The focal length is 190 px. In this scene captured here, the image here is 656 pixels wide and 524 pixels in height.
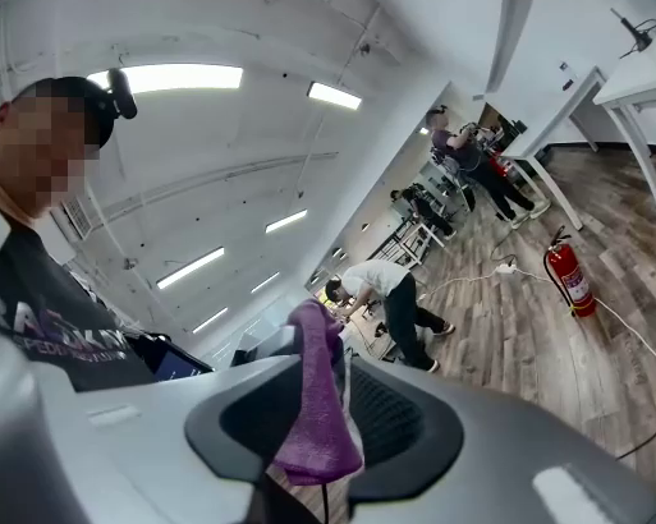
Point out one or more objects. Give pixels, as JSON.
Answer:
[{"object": "cloth", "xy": [320, 391]}]

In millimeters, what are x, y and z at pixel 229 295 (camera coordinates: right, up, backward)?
(-3138, -1075, -5753)

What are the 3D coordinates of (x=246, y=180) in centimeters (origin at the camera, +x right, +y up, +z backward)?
(-149.7, 149.2, -326.4)

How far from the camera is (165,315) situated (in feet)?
13.52

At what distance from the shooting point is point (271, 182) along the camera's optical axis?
12.524 ft

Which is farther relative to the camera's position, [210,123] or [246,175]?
[246,175]

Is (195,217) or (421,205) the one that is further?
(421,205)

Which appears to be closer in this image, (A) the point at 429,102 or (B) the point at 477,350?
(B) the point at 477,350

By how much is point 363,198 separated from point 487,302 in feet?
12.65

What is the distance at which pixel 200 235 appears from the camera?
11.208 ft

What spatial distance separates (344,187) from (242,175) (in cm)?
262.2

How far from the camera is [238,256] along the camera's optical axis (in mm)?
5231

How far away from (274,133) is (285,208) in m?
2.51

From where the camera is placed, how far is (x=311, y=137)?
3363 millimetres

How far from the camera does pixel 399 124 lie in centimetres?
330.0

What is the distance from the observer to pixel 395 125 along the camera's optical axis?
3352mm

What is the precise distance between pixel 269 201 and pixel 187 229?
190.8 cm

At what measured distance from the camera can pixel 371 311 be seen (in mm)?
4388
